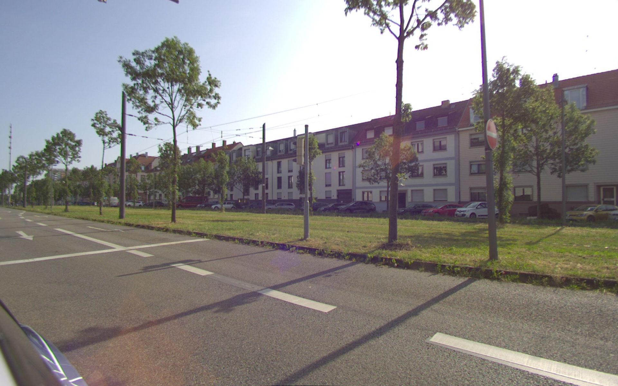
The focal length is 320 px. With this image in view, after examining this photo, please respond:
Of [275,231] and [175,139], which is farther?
[175,139]

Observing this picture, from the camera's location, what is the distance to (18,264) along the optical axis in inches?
295

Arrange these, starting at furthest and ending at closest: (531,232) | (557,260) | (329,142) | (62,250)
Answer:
(329,142) > (531,232) > (62,250) > (557,260)

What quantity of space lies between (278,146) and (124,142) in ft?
128

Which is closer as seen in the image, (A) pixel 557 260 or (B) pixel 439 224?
(A) pixel 557 260

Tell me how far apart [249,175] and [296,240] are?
4077 centimetres

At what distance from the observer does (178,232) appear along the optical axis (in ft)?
44.7

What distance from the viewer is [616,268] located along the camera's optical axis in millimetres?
5591

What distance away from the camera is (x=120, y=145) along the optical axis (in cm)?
2160

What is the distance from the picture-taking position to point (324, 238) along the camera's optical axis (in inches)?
394

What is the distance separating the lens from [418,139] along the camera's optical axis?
40.7m

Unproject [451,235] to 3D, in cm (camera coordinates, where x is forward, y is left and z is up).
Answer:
(1158, -529, -153)

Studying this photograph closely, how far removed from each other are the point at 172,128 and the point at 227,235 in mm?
8601

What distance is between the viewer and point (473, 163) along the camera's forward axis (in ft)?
119

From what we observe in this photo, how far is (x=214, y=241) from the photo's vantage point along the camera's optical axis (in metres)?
11.0

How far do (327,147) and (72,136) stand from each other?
33.3 meters

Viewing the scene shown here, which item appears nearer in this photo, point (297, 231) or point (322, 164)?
point (297, 231)

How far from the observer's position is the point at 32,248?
10.1 m

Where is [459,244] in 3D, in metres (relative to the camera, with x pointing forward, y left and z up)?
(8.65, -4.18, -1.38)

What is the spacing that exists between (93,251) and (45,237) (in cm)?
601

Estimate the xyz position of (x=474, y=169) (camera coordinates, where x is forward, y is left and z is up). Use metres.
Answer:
(36.68, -19.42, 2.53)

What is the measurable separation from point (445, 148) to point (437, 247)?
34.6 m

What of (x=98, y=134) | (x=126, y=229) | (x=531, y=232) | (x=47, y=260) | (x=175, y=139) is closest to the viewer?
(x=47, y=260)
